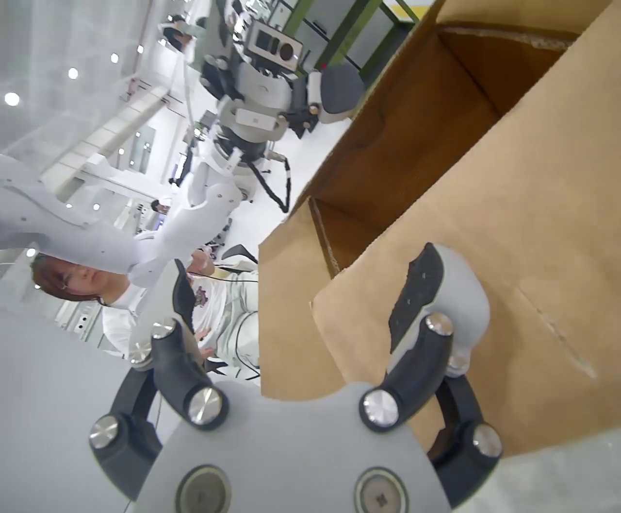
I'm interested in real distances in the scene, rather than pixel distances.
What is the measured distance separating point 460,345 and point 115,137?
6372 millimetres

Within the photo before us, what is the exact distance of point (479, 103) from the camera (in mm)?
272

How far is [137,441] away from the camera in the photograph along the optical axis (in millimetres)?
56

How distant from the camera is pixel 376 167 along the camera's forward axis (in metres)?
0.326

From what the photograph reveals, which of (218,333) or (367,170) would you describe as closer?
(367,170)

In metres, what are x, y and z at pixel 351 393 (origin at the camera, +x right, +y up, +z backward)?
(0.013, -0.038, -0.059)

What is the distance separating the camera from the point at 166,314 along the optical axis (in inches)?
3.29

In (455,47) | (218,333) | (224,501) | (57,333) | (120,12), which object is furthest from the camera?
(120,12)

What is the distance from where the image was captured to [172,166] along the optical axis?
17.480ft

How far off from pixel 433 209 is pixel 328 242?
147 mm

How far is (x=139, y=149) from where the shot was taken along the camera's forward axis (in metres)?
5.045

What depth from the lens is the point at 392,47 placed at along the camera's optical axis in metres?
1.365

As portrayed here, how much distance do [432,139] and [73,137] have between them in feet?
20.721

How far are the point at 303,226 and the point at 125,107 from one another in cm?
664.2

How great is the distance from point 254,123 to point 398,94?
6.90 inches

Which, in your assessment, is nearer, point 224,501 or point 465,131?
point 224,501

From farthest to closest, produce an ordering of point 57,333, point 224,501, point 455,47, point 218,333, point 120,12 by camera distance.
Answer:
point 120,12 > point 218,333 > point 57,333 > point 455,47 > point 224,501

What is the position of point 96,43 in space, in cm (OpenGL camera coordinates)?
(-360.3, 365.2, -365.6)

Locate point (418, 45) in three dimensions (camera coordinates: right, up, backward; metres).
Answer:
(0.127, 0.217, -0.227)

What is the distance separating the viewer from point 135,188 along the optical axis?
15.781 feet

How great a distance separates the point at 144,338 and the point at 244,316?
35.52 inches

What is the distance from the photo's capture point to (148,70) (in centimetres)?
497.0

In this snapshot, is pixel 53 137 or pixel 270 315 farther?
pixel 53 137
